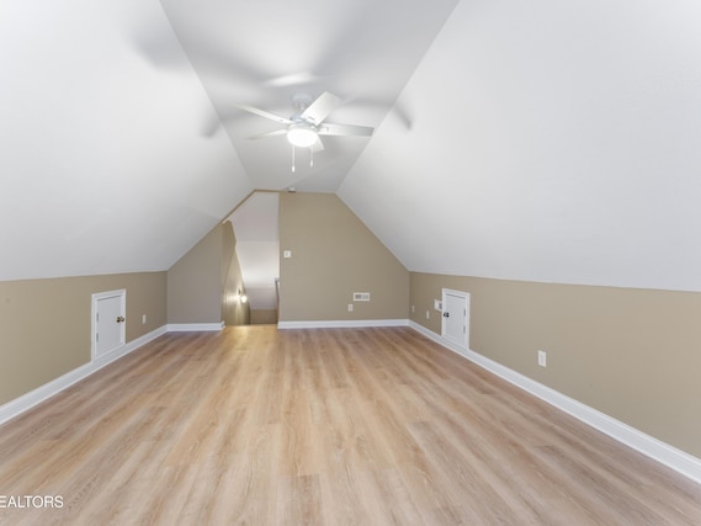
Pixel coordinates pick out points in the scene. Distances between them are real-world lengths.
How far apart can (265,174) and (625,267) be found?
3.99 m

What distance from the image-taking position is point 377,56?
82.5 inches

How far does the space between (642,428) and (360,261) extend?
13.7 ft

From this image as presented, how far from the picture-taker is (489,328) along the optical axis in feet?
11.4

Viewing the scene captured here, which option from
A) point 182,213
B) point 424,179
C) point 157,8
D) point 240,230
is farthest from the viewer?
point 240,230

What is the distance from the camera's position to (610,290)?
2229 mm

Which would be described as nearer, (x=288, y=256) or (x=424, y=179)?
(x=424, y=179)

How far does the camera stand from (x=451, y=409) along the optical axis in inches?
98.9

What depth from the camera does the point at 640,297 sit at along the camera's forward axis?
2.05 meters

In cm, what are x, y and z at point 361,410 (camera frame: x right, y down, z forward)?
(9, 118, 247)

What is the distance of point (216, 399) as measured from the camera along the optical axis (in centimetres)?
264

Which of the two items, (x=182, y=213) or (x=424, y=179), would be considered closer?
(x=424, y=179)

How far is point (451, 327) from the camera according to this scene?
4.22m

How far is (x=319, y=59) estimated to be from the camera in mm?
2088

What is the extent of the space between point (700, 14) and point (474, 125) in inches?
45.3

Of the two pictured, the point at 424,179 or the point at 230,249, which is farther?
the point at 230,249

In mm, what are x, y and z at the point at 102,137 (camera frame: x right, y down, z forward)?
(-1646, -835, 2030)

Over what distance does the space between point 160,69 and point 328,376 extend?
2.92m

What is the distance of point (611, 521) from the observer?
144cm

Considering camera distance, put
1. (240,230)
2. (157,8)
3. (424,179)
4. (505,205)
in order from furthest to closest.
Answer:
(240,230) → (424,179) → (505,205) → (157,8)

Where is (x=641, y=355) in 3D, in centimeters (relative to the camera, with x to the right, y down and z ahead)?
(187, 60, 202)

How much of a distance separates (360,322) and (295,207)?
238 cm

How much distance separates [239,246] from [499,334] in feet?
20.5
